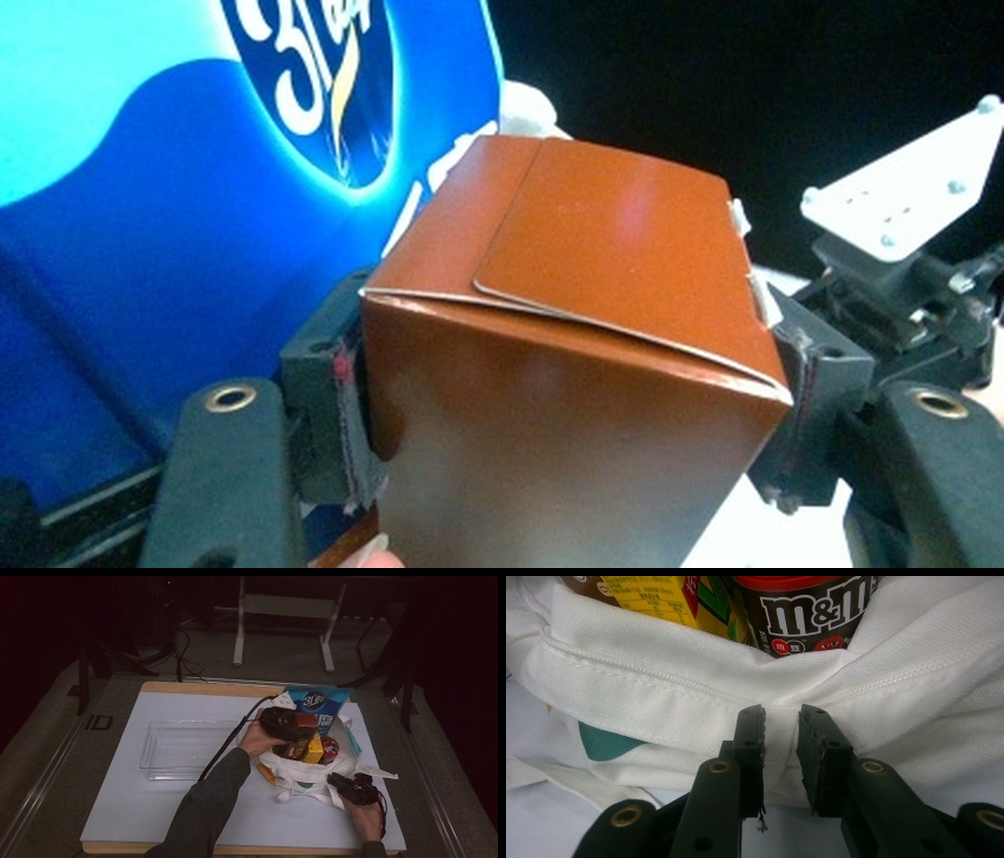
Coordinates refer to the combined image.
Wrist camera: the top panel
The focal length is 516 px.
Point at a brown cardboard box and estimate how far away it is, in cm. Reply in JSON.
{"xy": [568, 356], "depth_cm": 6.9}
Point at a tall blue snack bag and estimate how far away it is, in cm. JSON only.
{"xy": [142, 259], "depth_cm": 6.0}
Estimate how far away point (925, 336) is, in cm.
21.0
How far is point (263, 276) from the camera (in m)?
0.08
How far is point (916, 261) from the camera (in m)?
0.20
